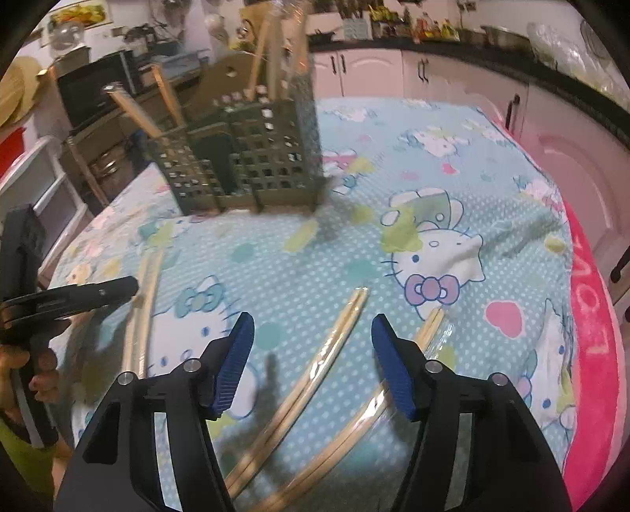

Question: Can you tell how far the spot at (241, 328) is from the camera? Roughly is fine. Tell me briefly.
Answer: Roughly 105 mm.

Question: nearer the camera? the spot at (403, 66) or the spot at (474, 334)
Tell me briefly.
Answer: The spot at (474, 334), by the look of it.

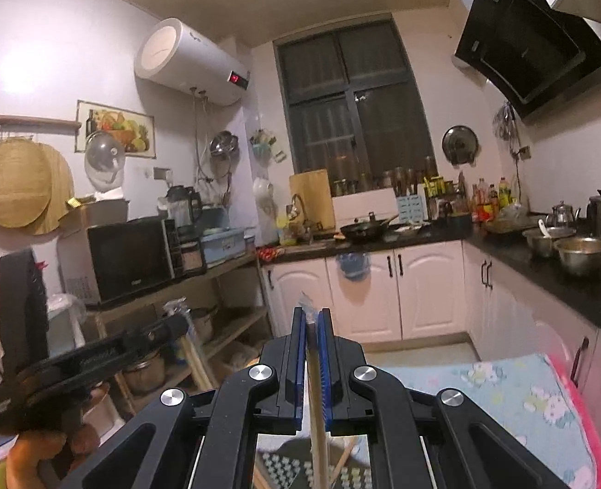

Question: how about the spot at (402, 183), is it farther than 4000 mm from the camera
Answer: No.

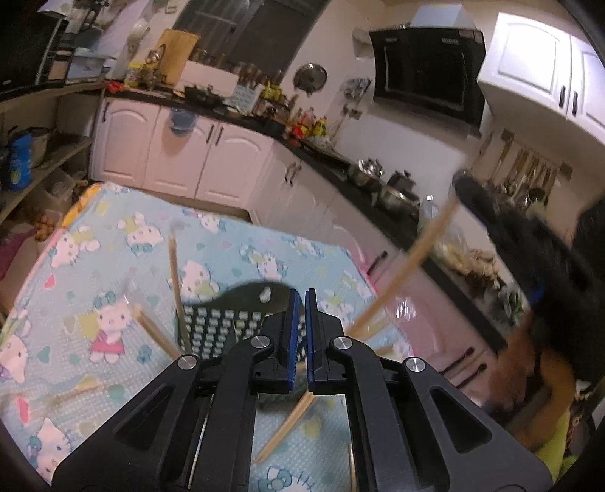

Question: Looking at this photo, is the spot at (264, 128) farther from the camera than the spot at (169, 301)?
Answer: Yes.

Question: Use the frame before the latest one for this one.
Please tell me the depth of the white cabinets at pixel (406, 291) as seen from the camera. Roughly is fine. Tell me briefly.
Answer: Roughly 1572 mm.

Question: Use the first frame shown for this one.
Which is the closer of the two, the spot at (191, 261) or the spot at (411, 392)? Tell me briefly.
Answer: Looks like the spot at (411, 392).

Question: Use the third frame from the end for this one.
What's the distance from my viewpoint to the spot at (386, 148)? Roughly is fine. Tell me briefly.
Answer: Maybe 292 mm.

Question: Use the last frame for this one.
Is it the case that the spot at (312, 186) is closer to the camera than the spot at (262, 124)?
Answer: Yes.

